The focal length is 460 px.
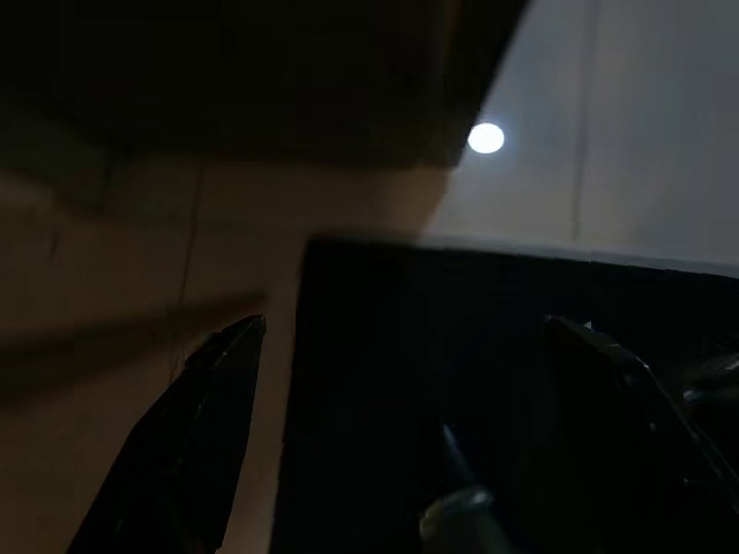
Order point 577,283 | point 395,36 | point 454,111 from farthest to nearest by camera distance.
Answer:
point 577,283, point 454,111, point 395,36

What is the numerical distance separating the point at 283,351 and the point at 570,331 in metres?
0.564

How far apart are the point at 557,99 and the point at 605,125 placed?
7.3cm

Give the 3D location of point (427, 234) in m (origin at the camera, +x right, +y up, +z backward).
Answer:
(0.076, 0.056, -0.617)

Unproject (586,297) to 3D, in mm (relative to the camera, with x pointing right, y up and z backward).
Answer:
(278, -26, -595)

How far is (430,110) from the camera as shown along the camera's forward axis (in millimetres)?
417

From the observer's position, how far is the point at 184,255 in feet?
2.224

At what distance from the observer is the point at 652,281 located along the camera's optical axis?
591 mm

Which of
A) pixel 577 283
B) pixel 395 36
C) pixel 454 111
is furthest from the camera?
pixel 577 283

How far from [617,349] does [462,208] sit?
1.771 ft

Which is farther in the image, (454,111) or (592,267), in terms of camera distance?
(592,267)

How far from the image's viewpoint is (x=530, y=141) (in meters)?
0.620

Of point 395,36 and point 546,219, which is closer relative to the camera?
point 395,36

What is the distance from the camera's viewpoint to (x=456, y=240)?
2.012 ft

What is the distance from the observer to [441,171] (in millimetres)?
619

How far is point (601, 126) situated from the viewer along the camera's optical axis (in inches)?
24.33

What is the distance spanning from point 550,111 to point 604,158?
0.315ft

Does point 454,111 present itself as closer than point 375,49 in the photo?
No

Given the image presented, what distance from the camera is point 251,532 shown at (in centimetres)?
61.4

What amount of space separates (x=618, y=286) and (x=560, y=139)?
20.9cm

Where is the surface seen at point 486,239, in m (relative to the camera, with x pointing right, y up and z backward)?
(0.153, 0.050, -0.611)

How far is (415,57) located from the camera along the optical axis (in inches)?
12.91

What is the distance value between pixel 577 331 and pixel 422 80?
31.2 cm
